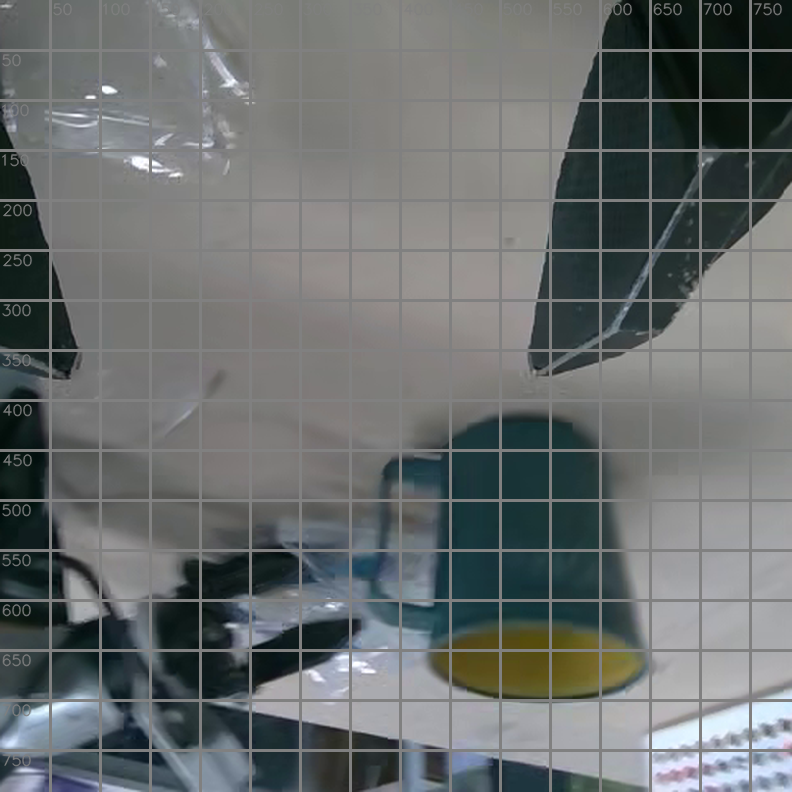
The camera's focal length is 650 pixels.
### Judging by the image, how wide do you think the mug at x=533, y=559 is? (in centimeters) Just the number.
10.2

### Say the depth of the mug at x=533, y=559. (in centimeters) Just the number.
23.7

